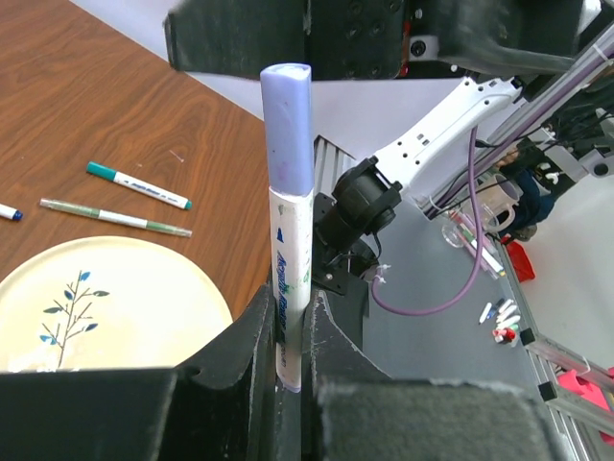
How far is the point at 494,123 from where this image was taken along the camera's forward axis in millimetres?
736

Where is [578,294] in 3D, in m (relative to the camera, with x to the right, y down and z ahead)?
(1.657, 0.380, 2.312)

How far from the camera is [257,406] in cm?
8.7

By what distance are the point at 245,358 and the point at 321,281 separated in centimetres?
44.4

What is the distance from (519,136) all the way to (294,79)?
2.520 ft

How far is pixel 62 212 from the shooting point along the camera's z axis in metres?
0.38

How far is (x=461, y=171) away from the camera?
0.80m

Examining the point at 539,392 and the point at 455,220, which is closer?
the point at 539,392

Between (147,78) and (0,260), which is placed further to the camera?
(147,78)

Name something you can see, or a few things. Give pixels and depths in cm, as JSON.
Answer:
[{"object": "purple cap", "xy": [286, 126], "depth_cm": 9.1}, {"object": "green cap", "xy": [101, 171], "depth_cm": 43.1}, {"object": "round cream plate", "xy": [145, 279], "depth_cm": 38.1}, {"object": "thin grey pen", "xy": [116, 217], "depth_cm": 40.6}, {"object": "desk", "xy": [97, 96], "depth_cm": 51.6}, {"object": "white pen", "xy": [289, 279], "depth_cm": 11.9}]

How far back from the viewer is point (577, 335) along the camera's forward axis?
86.57 inches

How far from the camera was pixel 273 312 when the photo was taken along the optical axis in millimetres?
121

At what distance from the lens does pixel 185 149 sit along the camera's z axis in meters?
0.55

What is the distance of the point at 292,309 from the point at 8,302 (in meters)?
0.30

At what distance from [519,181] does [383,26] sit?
1.34m

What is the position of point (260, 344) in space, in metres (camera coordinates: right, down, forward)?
(-0.013, 0.027, 0.092)

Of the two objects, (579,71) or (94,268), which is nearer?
(94,268)

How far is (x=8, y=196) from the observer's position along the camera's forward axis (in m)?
0.36
